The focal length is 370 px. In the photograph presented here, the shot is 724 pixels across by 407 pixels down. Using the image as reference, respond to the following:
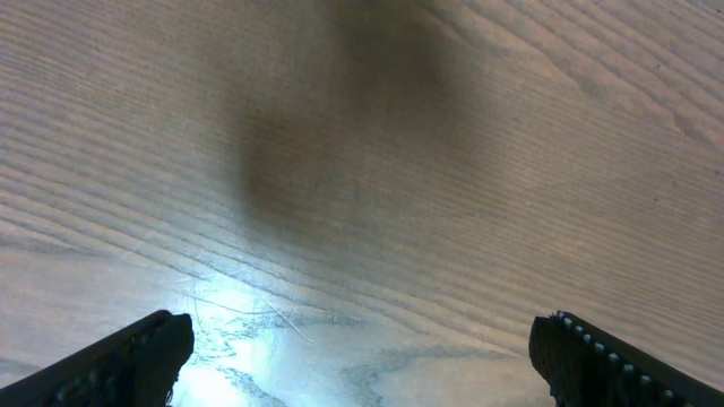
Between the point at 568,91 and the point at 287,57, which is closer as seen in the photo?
the point at 287,57

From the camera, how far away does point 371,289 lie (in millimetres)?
220

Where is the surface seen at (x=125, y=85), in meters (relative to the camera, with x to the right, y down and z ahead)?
(-0.127, -0.063, 0.192)

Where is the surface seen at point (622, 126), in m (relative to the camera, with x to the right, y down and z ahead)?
(0.177, -0.054, 0.250)

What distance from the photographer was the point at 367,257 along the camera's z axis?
21.9 cm

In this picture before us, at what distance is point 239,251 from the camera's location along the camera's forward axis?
205 millimetres

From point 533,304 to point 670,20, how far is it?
22.2 cm

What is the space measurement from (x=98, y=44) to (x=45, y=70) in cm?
2.9

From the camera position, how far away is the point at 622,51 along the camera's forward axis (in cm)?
24.9

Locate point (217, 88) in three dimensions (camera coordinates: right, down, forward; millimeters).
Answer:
(-81, -64, 201)

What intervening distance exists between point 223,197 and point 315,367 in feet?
0.367

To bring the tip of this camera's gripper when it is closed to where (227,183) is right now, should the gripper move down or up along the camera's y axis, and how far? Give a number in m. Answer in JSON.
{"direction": "up", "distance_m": 0.045}

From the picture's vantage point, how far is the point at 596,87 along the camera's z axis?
9.68 inches

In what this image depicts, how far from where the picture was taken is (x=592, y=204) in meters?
0.247

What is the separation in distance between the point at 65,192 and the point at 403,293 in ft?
0.629

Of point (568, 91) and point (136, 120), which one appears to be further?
point (568, 91)

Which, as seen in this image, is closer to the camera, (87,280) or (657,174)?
(87,280)

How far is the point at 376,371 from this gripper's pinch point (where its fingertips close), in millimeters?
143

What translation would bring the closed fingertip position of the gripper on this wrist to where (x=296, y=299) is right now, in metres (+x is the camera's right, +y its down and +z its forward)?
(-0.038, 0.021, 0.116)

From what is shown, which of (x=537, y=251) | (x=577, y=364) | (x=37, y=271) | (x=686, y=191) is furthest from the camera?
(x=686, y=191)

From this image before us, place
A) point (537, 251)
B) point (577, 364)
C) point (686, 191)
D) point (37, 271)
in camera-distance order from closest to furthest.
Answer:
point (577, 364) → point (37, 271) → point (537, 251) → point (686, 191)

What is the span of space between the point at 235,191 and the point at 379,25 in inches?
5.05

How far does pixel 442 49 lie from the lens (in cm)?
22.5

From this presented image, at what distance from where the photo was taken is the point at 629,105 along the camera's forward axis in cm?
25.1

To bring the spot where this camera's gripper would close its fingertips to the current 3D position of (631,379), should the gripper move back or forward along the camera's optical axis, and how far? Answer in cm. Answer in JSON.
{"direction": "back", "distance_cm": 3.0}

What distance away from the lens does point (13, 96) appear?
0.183 meters

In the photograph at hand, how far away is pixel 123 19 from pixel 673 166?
14.20 inches
